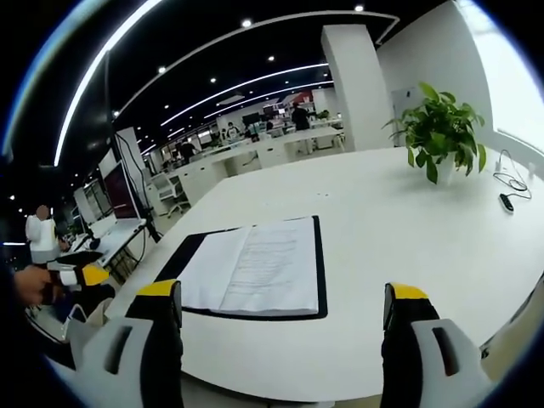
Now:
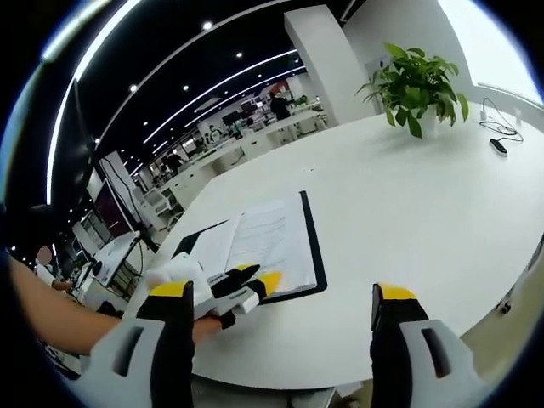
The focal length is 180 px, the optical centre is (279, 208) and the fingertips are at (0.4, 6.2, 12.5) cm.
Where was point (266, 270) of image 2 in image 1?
[271, 288]
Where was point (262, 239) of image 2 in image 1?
[271, 257]
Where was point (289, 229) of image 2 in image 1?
[299, 253]
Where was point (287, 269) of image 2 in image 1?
[292, 291]
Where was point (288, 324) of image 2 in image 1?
[286, 342]
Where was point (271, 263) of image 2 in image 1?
[277, 282]
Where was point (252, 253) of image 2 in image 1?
[259, 269]
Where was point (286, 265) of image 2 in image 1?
[291, 287]
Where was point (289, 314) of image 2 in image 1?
[288, 333]
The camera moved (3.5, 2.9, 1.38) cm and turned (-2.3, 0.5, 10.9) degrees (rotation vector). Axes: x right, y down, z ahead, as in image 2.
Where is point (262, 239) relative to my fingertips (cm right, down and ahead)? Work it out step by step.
Same point in image 1: (271, 257)
Lens distortion: small
With the camera's turn undone = (271, 257) rotated by (2.3, -0.5, -10.9) degrees = (278, 250)
Parallax in x = 278 - 262 = 16 px
Pixels from centre = 278 - 279 = -1 px
Depth = (focal length * move right - pixels from centre * move ahead) / parallax = (180 * 3.5 - (-1) * 1.38) / 16 = (630 - (-1.38)) / 16 = 631.38 / 16 = 39.5 cm
Right of the camera = (x - centre x) * depth / focal length = (262 - 279) * 39.5 / 180 = -3.7 cm
Down from the camera = (y - centre y) * depth / focal length = (239 - 208) * 39.5 / 180 = 6.8 cm
From the fingertips = (right, down, depth) - fingertips = (-3.7, 6.8, 39.5) - (0.4, 6.2, 12.5) = (-4.1, 0.6, 27.0) cm
Between the fingers? no
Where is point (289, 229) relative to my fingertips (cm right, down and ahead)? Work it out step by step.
Same point in image 1: (299, 253)
Lens distortion: small
With the camera's turn undone = (299, 253) rotated by (2.3, -0.5, -10.9) degrees = (305, 241)
Parallax in x = 305 - 289 = 16 px
Pixels from centre = 305 - 279 = 26 px
Depth = (focal length * move right - pixels from centre * move ahead) / parallax = (180 * 3.5 - 26 * 1.38) / 16 = (630 - 35.88) / 16 = 594.12 / 16 = 37.1 cm
Right of the camera = (x - centre x) * depth / focal length = (289 - 279) * 37.1 / 180 = 2.1 cm
Down from the camera = (y - centre y) * depth / focal length = (229 - 208) * 37.1 / 180 = 4.3 cm
From the fingertips = (right, down, depth) - fingertips = (2.1, 4.3, 37.1) - (0.4, 6.2, 12.5) = (1.7, -1.9, 24.6) cm
Between the fingers? no
